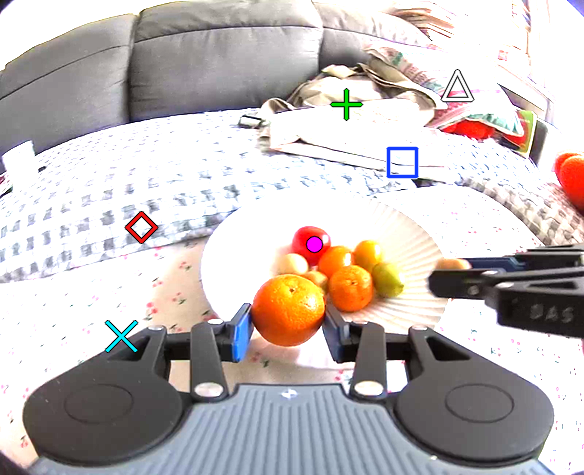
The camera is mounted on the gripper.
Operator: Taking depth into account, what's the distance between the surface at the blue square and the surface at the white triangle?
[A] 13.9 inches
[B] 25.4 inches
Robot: A
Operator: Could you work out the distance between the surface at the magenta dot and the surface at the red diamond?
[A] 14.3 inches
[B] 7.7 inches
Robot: B
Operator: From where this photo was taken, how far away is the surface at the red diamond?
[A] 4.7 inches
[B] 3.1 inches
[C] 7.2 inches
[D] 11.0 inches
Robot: D
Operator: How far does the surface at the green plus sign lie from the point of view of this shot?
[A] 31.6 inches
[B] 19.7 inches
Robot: B
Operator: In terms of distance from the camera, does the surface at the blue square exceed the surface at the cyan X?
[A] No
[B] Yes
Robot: B
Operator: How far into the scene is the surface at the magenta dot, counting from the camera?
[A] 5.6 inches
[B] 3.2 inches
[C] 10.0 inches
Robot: C
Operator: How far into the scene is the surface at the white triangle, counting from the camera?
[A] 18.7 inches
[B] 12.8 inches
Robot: A
